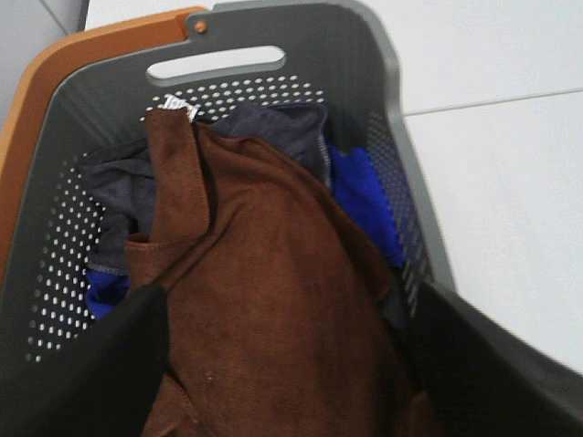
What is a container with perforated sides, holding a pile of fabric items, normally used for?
Holding laundry
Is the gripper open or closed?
The gripper is open.
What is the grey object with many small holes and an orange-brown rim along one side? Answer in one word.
Basket
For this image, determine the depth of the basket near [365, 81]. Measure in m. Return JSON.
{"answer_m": 0.343}
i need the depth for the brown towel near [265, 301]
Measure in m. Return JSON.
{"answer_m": 0.331}
